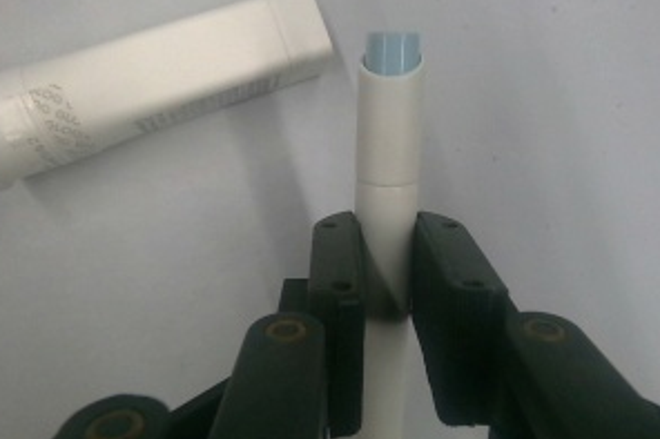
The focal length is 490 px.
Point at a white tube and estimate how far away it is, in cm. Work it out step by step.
Pixel: (32, 116)
Opposite edges: (121, 39), (147, 131)
Size in pixels = √((147 − 121)² + (131 − 39)²) = 96 px
True size ≈ 2.2 cm
Distance = focal length × true size / size in pixels = 490 × 2.2 / 96 = 11.2 cm
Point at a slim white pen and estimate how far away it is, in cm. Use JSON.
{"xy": [393, 65], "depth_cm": 8.2}
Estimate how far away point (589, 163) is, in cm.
15.6
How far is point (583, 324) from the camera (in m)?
0.156
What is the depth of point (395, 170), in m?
0.088
